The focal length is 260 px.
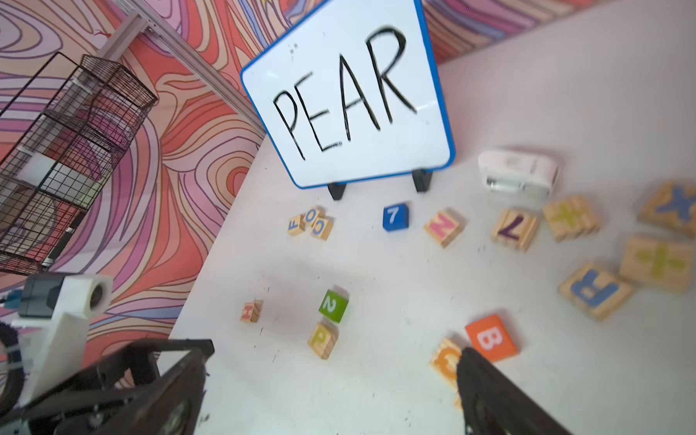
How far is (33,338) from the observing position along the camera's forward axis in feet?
0.591

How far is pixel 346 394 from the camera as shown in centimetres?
29.6

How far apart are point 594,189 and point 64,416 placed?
17.55 inches

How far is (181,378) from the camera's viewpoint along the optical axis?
78mm

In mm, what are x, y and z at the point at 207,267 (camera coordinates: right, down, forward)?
(-351, 115, 631)

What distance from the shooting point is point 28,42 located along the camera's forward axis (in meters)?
0.448

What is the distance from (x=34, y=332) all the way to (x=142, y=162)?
53.6 cm

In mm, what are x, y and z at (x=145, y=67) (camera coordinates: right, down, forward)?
(-487, -335, 595)

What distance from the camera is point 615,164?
0.253 meters

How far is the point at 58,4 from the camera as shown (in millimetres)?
475

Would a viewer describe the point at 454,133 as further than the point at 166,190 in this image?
No

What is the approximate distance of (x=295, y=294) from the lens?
41.3 centimetres

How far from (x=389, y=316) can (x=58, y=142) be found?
0.654 meters

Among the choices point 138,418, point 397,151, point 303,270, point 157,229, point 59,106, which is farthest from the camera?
point 157,229

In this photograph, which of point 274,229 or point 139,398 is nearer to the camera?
point 139,398

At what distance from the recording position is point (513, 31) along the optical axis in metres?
0.400

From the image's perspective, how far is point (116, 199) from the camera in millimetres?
569

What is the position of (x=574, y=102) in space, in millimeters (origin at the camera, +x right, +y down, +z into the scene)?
(248, -118, 300)

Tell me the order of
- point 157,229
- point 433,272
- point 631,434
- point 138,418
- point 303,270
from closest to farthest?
point 138,418, point 631,434, point 433,272, point 303,270, point 157,229

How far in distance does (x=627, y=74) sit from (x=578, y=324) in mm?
248

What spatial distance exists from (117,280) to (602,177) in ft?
2.780

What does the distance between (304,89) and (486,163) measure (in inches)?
10.14

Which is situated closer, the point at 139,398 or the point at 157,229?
the point at 139,398
